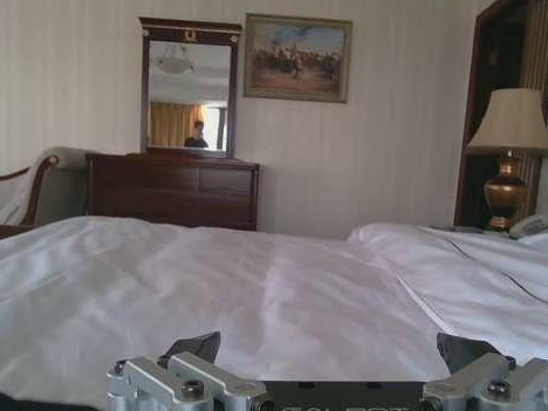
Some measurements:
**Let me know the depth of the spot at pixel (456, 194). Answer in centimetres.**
363.3

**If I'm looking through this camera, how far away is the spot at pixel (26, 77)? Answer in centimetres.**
367.1

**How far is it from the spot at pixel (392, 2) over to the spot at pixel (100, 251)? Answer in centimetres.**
324.1

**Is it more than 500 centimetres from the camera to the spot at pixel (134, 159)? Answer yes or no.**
No.

